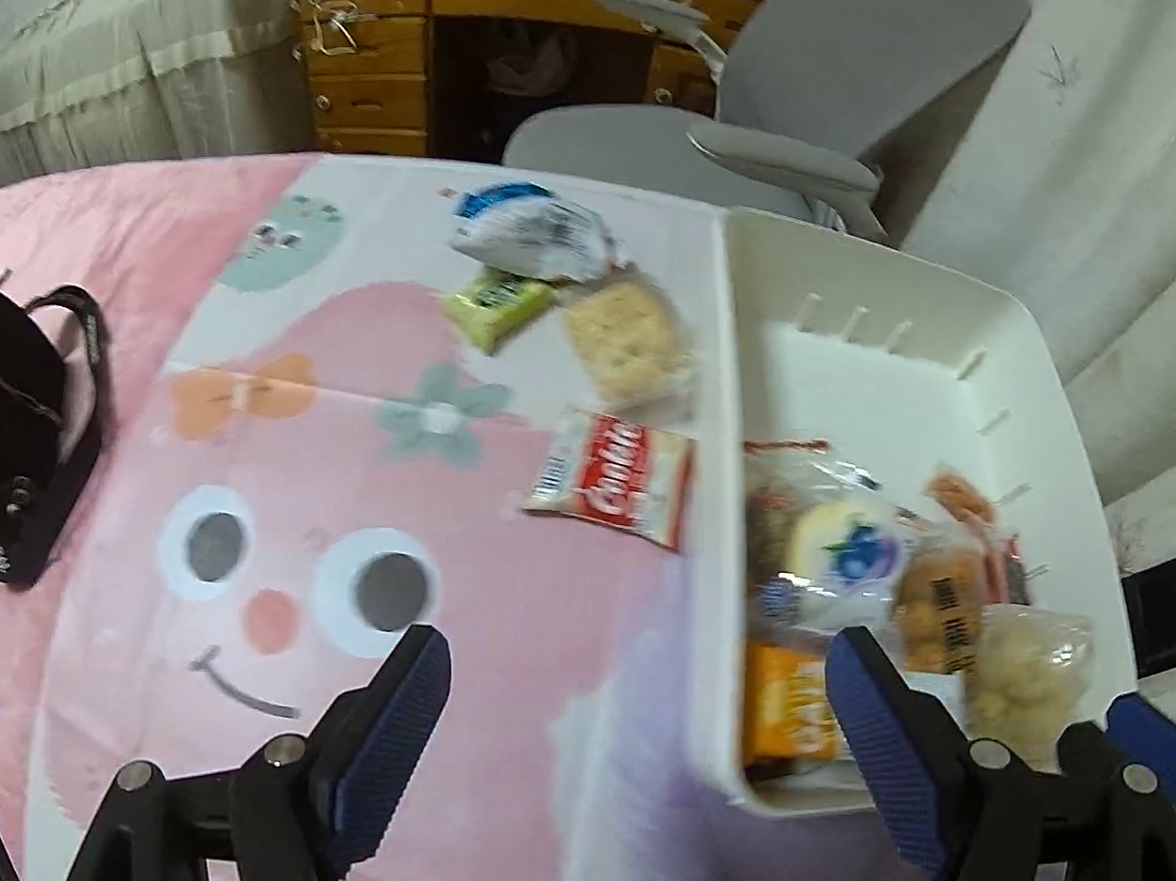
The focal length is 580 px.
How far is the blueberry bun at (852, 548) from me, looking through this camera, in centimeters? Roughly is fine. 23cm
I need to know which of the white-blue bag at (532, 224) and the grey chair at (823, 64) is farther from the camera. the grey chair
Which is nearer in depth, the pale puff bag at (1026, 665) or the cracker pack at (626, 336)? the pale puff bag
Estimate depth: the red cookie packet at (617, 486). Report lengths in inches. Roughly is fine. 12in
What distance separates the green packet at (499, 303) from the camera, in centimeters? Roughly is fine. 34cm
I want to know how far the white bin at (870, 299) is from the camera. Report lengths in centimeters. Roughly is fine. 36cm
